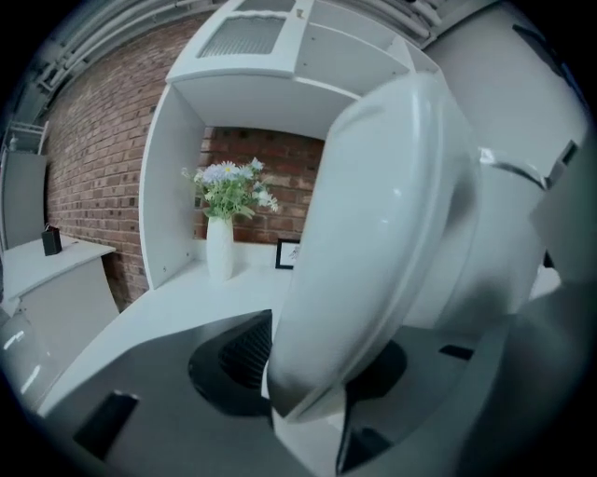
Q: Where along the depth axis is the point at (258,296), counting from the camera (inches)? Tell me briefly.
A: From where the picture was taken, the point at (258,296) is about 13.1in away.
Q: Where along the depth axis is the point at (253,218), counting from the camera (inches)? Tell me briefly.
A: From where the picture was taken, the point at (253,218) is about 22.1in away.
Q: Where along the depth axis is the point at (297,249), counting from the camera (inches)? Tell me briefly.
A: From where the picture was taken, the point at (297,249) is about 20.6in away.
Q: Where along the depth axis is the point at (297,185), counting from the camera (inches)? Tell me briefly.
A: From where the picture was taken, the point at (297,185) is about 22.1in away.
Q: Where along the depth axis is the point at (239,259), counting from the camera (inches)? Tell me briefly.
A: From where the picture was taken, the point at (239,259) is about 19.8in away.
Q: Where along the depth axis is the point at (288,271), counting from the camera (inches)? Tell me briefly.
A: From where the picture was taken, the point at (288,271) is about 19.9in away.
